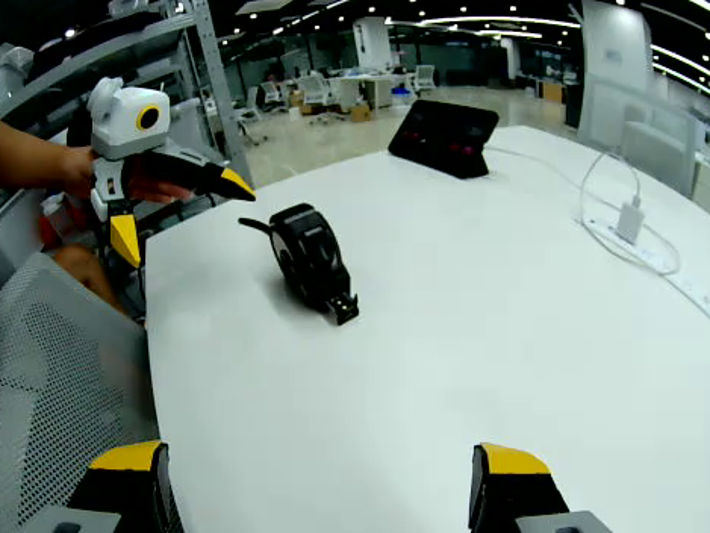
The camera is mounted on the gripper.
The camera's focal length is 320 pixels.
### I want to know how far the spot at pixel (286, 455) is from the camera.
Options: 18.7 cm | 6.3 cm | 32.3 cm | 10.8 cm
18.7 cm

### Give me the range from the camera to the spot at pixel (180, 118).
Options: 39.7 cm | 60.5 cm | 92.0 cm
92.0 cm

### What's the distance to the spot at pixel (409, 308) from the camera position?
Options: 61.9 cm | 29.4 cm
29.4 cm

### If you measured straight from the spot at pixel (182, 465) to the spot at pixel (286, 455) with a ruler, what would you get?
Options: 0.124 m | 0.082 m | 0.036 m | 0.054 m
0.082 m

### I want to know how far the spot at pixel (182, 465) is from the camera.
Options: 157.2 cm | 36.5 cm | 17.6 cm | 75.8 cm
17.6 cm

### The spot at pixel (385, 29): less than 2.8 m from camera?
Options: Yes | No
No

